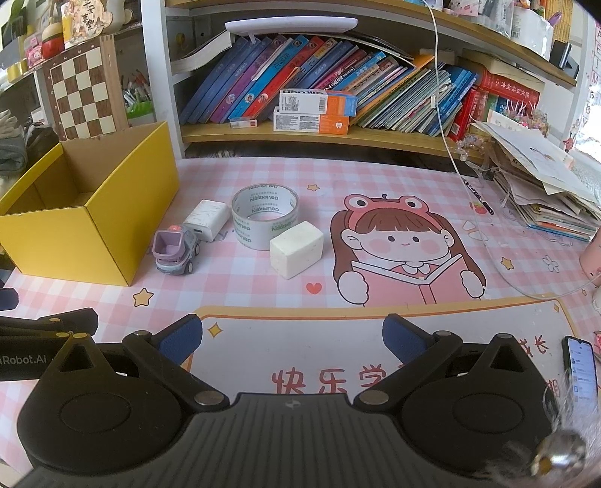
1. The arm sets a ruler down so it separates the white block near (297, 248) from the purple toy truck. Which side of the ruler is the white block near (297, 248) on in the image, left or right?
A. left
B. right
B
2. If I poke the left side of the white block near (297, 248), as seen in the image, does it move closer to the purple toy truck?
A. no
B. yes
A
